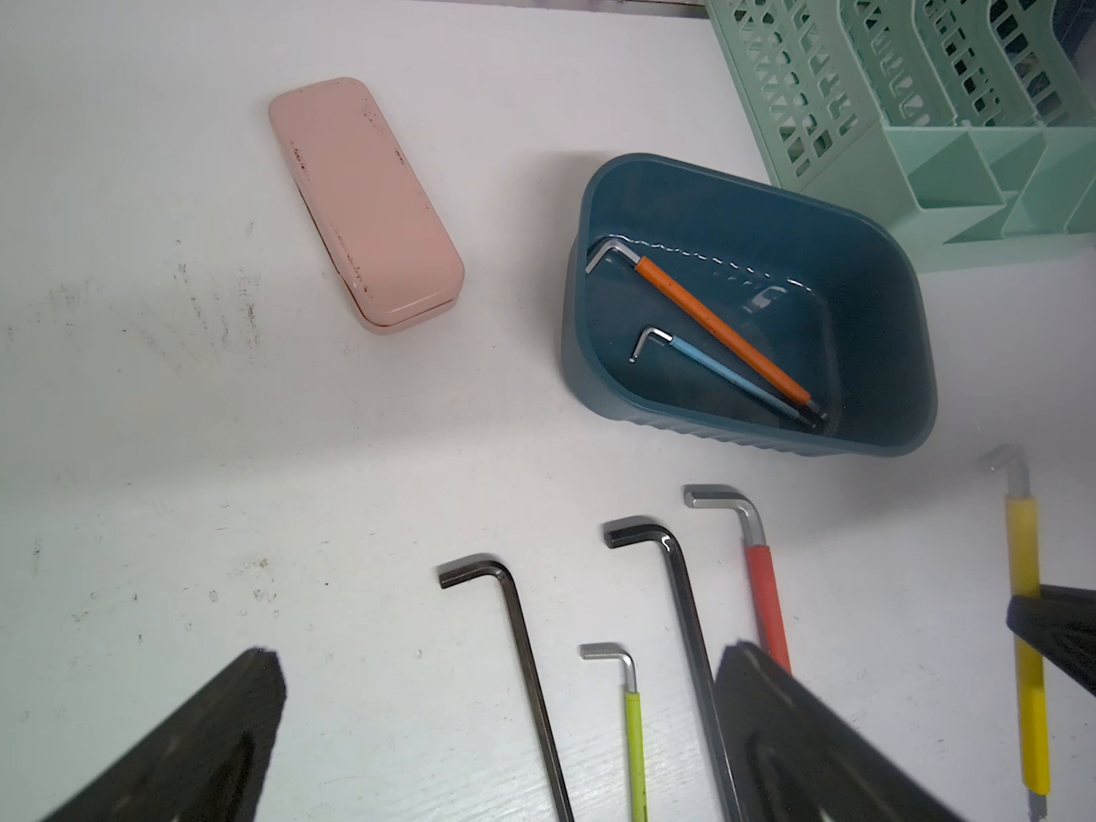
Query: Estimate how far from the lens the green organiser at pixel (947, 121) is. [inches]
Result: 13.6 in
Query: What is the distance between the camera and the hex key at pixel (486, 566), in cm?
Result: 27.0 cm
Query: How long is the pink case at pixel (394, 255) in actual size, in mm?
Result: 166 mm
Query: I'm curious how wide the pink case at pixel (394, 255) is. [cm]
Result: 7.0 cm
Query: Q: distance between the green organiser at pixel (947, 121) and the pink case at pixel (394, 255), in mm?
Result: 419 mm
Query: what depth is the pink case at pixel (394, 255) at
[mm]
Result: 286 mm
